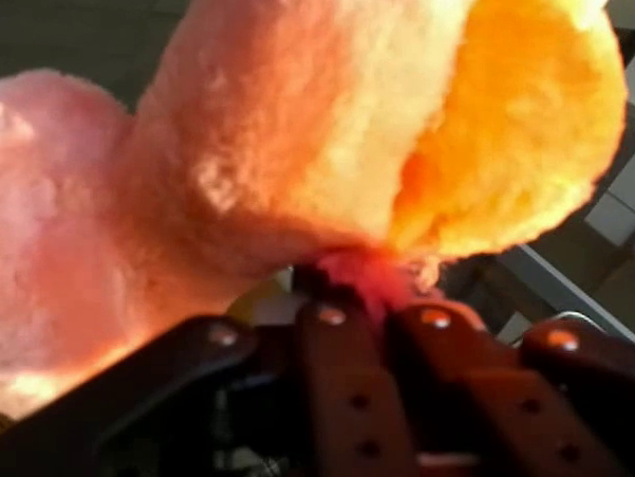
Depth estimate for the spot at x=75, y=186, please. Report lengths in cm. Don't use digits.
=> Sixteen centimetres
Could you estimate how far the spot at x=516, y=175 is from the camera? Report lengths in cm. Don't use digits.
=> Fifteen centimetres
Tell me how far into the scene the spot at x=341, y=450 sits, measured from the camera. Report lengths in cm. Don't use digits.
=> Nine centimetres
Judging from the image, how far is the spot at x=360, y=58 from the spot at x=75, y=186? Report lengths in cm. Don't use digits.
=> Six centimetres
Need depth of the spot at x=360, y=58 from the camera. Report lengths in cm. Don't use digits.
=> Thirteen centimetres
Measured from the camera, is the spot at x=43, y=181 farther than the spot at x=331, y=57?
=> Yes
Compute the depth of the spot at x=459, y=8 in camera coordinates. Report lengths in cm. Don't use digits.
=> Thirteen centimetres
